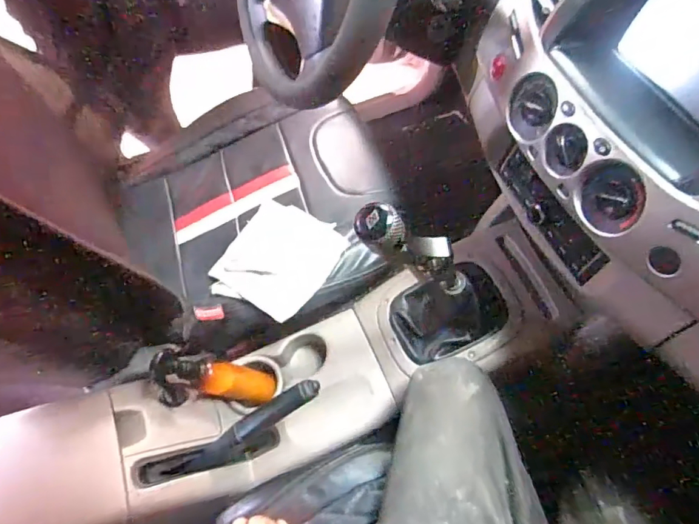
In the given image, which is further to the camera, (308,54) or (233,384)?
(233,384)

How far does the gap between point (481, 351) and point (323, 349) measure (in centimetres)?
26.0

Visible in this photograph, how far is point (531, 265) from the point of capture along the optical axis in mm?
721

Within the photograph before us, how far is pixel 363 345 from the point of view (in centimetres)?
76.6

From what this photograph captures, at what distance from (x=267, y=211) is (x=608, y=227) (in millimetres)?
564

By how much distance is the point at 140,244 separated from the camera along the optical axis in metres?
1.045

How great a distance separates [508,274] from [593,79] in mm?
359

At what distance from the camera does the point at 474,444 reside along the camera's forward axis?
552 millimetres

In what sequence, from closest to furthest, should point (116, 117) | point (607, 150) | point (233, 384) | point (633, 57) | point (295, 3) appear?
point (607, 150) → point (633, 57) → point (295, 3) → point (233, 384) → point (116, 117)

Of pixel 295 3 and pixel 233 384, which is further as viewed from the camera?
pixel 233 384

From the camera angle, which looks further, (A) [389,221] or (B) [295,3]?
(B) [295,3]

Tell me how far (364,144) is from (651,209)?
596mm

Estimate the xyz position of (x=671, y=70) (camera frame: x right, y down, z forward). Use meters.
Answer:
(0.324, -0.193, 0.455)

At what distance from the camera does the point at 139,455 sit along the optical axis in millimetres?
626

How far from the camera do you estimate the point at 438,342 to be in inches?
27.75

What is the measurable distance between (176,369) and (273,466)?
20.1 centimetres

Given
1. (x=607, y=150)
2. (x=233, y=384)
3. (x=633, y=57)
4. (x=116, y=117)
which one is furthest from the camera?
(x=116, y=117)

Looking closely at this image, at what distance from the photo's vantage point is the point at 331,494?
24.32 inches

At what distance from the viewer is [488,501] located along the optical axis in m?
0.528

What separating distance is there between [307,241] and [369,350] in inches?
8.12

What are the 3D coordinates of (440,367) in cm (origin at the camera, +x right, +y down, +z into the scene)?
(12.0, 13.8, 61.3)

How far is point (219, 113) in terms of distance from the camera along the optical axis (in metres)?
0.945

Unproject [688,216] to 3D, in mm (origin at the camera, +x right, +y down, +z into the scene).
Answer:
(271, -37, 361)
